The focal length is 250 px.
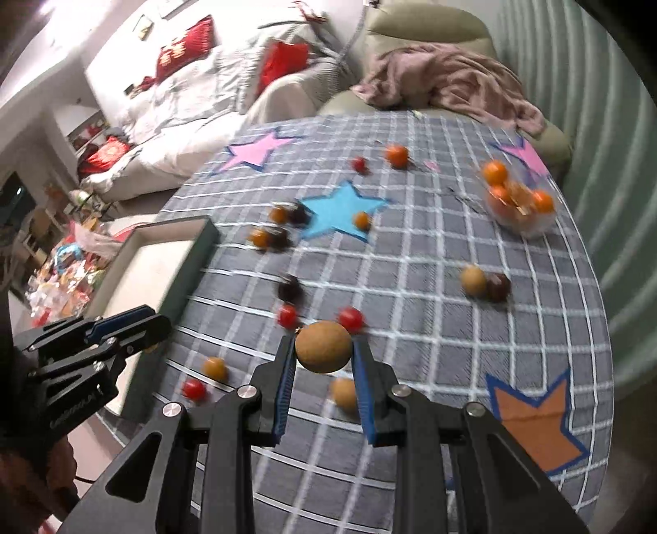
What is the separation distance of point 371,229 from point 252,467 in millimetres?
275

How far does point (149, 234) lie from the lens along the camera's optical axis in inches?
15.01

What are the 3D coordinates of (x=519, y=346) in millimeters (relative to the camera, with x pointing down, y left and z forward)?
(60, -180, 173)

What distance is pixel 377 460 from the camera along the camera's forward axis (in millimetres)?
153

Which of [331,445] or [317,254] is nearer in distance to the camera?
[331,445]

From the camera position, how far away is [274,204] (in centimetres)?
35.5

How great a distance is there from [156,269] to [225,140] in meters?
0.979

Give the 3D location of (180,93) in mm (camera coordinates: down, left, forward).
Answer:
(-1502, 1132, 1355)

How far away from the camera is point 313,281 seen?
0.858 feet

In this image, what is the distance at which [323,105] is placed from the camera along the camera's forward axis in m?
0.847

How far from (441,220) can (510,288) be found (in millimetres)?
121

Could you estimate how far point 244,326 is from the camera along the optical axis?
24.5cm

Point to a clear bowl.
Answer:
[519,205]

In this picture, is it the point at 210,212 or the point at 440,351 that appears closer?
the point at 440,351

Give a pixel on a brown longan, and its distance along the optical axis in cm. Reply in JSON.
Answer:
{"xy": [324, 347], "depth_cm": 10.8}

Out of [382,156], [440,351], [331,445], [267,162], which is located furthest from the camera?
[267,162]

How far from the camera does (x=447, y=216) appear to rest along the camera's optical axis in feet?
0.907

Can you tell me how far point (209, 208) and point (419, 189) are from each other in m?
0.340

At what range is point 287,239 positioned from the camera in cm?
29.3
